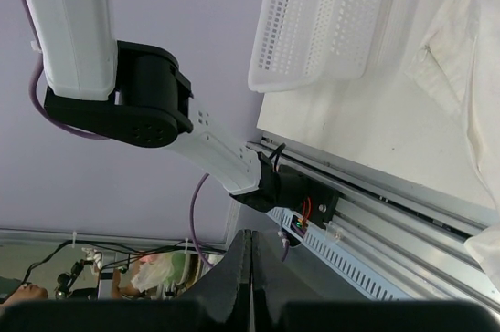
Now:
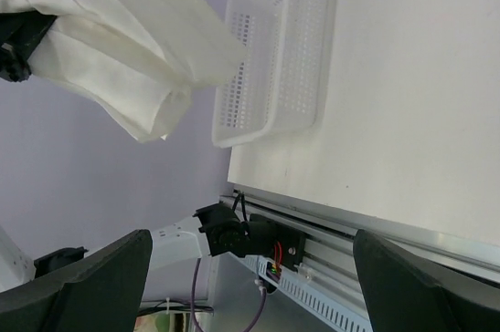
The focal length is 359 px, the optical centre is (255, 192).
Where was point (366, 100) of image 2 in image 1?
[429, 56]
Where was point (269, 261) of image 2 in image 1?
[295, 214]
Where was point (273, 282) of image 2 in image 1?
[297, 236]
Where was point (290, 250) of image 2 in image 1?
[320, 207]
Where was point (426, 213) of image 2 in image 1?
[481, 188]
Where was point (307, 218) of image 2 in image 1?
[342, 176]
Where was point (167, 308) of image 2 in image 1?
[185, 248]
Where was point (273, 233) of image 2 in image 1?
[304, 188]
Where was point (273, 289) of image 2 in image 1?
[297, 243]
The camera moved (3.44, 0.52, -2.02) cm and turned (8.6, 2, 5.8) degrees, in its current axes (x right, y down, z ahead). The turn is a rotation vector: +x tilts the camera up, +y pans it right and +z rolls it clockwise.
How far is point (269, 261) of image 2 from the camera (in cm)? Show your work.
Same point in image 1: (295, 214)
Lens distortion: small
With the camera's turn undone = (295, 214) rotated by (-8.6, -2, -5.8) degrees = (288, 265)
Shift in x = 288 - 269 = 19 px
Pixels from centre = 288 - 255 = 33 px
Depth = (focal length * move right - pixels from centre * move ahead) / shift = (359 * 3.44 - 33 * (-2.02)) / 19 = (1234.96 - (-66.66)) / 19 = 1301.62 / 19 = 68.5 cm
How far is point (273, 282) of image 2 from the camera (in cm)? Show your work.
Same point in image 1: (297, 236)
Lens distortion: small
With the camera's turn undone = (297, 236) rotated by (-8.6, -2, -5.8) degrees = (292, 288)
Shift in x = 292 - 273 = 19 px
Pixels from centre = 292 - 255 = 37 px
Depth = (focal length * move right - pixels from centre * move ahead) / shift = (359 * 3.44 - 37 * (-2.02)) / 19 = (1234.96 - (-74.74)) / 19 = 1309.7 / 19 = 68.9 cm
